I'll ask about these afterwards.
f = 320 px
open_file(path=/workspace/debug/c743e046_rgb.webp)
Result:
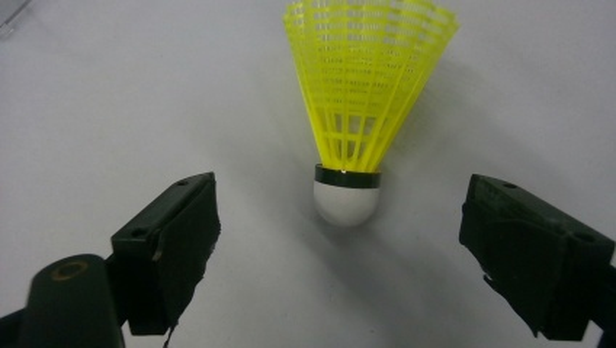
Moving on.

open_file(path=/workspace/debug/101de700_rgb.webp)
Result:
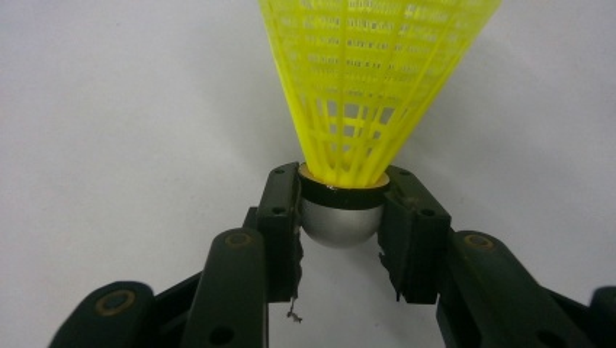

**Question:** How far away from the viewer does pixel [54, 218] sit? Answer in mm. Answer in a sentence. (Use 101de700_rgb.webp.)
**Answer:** The camera sees pixel [54, 218] at a depth of 137 mm.

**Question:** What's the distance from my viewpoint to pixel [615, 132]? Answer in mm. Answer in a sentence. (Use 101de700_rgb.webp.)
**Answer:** Relative to the camera, pixel [615, 132] sits at a depth of 130 mm.

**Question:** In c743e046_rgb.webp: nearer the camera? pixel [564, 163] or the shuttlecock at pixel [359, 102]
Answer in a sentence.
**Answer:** For pixel [564, 163] versus the shuttlecock at pixel [359, 102], closer to the camera is the shuttlecock at pixel [359, 102].

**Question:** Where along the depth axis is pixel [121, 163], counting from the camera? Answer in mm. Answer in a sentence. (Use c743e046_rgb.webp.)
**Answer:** Seen from the camera, pixel [121, 163] lies at a depth of 160 mm.

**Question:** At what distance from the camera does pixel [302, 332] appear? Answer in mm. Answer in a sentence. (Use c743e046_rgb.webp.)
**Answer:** Along the camera's viewing axis, pixel [302, 332] is 141 mm out.

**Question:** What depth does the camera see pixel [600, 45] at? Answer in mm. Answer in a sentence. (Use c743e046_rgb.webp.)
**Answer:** Pixel [600, 45] is at a depth of 141 mm.

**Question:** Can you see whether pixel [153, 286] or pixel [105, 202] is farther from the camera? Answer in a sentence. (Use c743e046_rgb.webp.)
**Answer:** Ranking pixel [153, 286] and pixel [105, 202] by depth, the farther comes out as pixel [105, 202].

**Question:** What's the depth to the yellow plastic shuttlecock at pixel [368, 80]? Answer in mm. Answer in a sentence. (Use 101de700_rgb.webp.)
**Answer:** In camera coordinates, the yellow plastic shuttlecock at pixel [368, 80] has a depth of 60 mm.

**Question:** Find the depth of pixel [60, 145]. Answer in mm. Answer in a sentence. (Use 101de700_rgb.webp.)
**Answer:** The camera is separated from pixel [60, 145] by 136 mm.

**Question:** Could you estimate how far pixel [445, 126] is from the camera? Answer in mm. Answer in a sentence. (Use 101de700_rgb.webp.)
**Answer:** As far as I can tell, pixel [445, 126] is 132 mm from the camera.

